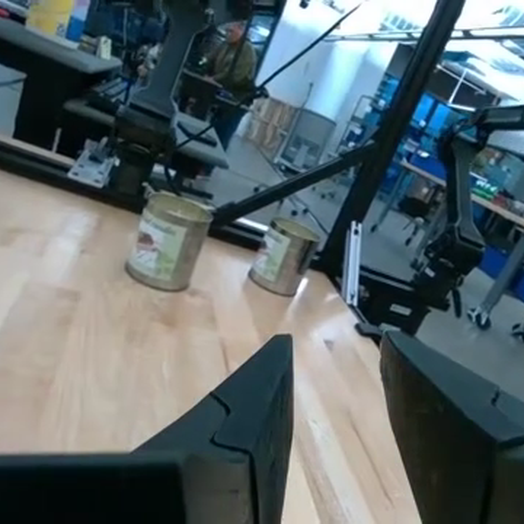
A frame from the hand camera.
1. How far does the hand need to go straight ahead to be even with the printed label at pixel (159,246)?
Approx. 38.9 cm
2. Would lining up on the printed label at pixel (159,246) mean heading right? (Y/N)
N
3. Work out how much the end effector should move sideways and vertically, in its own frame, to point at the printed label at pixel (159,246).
Left: 15.3 cm / down: 9.7 cm
